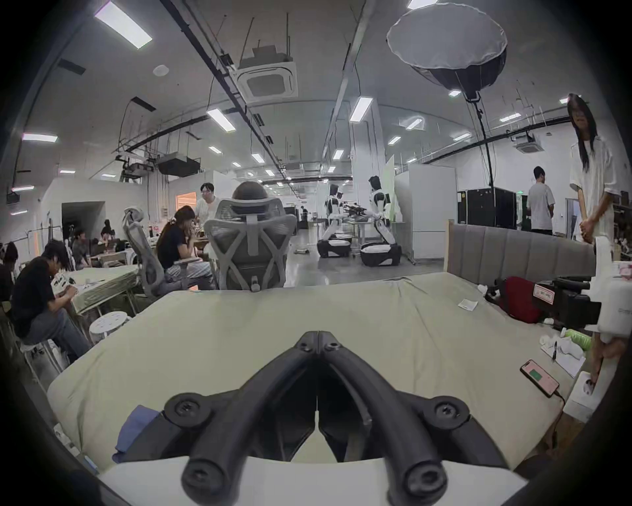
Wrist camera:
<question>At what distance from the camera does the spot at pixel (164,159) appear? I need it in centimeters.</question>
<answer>I'd estimate 430.4 cm.</answer>
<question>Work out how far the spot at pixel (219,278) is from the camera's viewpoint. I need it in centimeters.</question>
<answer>The camera is 122.7 cm from the spot at pixel (219,278).</answer>
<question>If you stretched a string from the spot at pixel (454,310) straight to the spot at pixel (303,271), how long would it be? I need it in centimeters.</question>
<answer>About 258.7 cm.</answer>
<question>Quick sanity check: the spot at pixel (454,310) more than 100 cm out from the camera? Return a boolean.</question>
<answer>False</answer>
